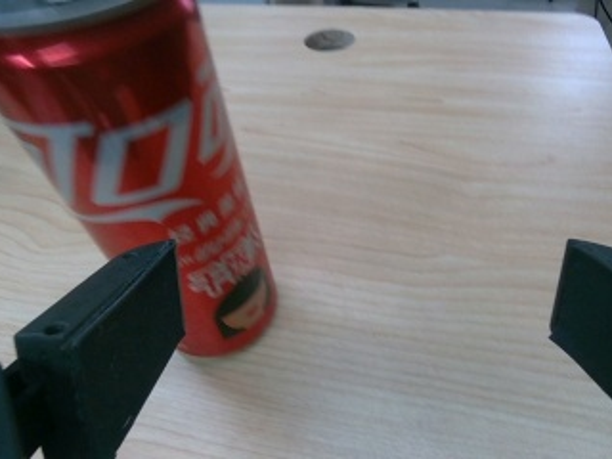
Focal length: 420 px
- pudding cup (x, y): not in this picture
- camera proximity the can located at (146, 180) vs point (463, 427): can located at (146, 180)
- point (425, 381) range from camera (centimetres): 17
